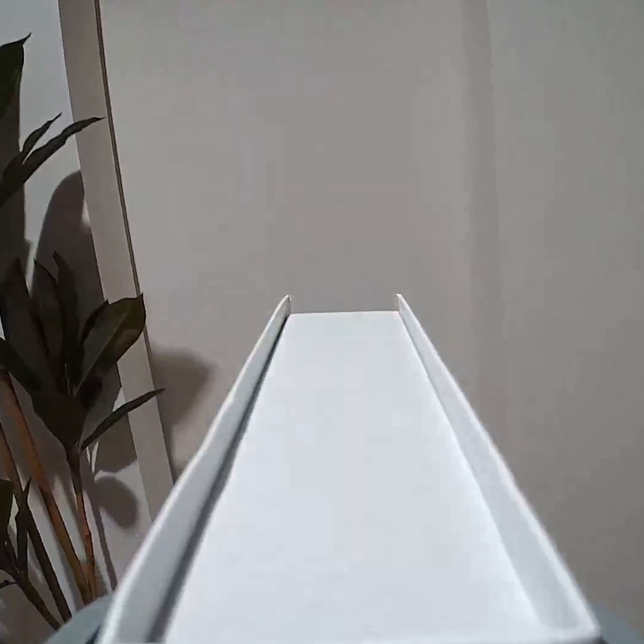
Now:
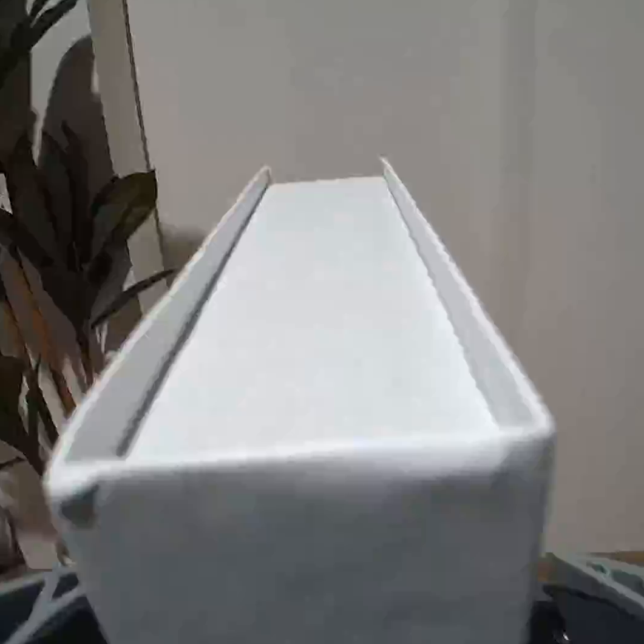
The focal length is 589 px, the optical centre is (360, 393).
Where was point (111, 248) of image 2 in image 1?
[101, 371]
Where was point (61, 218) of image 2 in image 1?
[52, 343]
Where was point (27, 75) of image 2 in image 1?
[20, 208]
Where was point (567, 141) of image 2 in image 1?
[534, 248]
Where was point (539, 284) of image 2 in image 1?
[520, 384]
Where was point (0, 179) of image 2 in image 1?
out of view
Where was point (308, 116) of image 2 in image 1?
[289, 239]
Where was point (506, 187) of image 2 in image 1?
[481, 294]
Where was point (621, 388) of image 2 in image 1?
[612, 481]
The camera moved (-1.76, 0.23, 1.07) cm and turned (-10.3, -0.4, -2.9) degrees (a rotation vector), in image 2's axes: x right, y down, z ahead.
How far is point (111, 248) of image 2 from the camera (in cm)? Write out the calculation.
In image 1: (101, 371)
Lens distortion: small
With the camera's turn undone = (101, 371) rotated by (10.3, 0.4, 2.9) degrees = (104, 250)
Parallax in x = 104 - 111 = -7 px, too small to triangulate
Depth ~ 112.7 cm
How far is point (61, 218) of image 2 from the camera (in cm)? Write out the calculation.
In image 1: (52, 343)
Lens distortion: too large to triangulate
Depth ~ 106.0 cm
